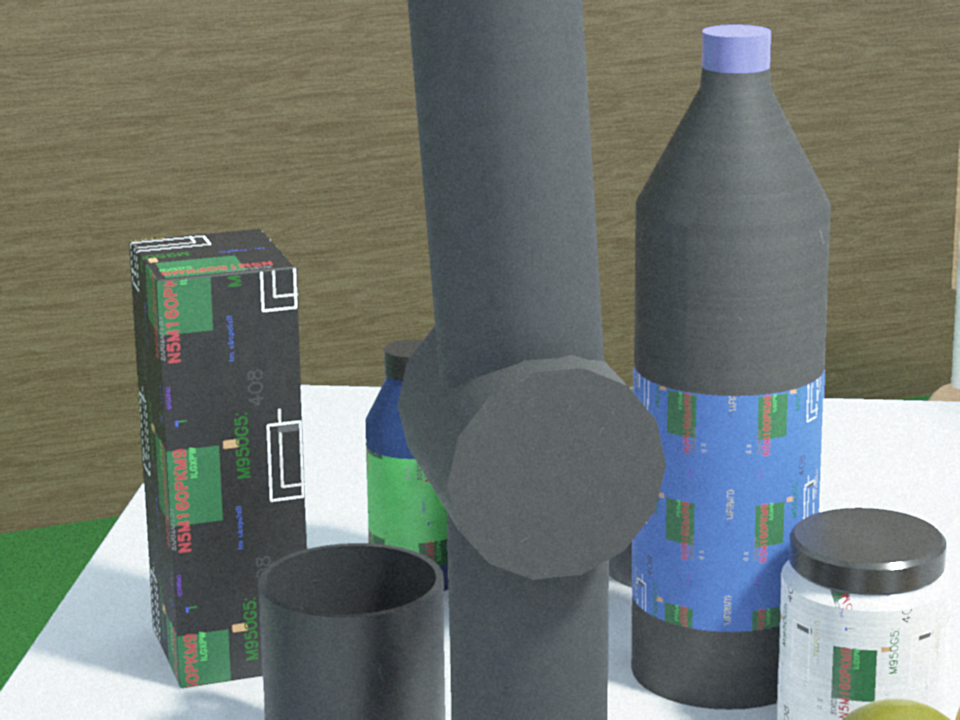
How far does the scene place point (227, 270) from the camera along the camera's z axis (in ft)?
3.48

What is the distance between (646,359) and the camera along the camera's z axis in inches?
41.61

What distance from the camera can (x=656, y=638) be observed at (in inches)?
42.95

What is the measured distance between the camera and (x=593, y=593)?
865 millimetres

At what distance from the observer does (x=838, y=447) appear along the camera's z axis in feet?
4.64

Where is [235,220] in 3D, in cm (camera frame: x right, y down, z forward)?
(-38.1, -21.7, 361.4)

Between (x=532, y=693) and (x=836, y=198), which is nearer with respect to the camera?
(x=532, y=693)

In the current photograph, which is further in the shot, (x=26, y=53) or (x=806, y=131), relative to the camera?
(x=806, y=131)

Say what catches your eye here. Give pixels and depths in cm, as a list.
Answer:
- box (217, 440): 107.9 cm
- bottle (727, 380): 103.4 cm

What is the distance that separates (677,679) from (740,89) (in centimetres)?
27.8

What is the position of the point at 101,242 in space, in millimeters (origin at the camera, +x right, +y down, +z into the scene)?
(-578, -179, 3546)

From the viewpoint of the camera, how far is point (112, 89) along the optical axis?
3483 millimetres

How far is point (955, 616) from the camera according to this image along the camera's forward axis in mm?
1180

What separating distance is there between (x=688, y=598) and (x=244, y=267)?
0.26 meters

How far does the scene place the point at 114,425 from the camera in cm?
364.0

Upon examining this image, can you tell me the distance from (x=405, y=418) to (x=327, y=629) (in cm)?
12.4

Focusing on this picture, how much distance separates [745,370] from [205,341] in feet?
0.81

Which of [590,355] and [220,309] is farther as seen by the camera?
[220,309]
